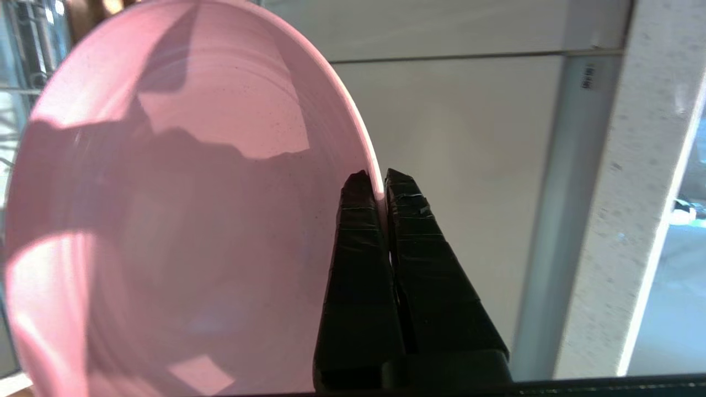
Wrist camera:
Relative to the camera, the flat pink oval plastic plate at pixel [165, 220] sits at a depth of 20 cm.
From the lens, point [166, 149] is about 19 cm away.
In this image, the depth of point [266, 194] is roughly 18 cm.
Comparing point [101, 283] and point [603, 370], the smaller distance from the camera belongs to point [101, 283].
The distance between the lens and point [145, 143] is 19 cm.
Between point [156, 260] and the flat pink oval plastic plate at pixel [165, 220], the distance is 2 cm.
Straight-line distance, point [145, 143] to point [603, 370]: 33 cm.
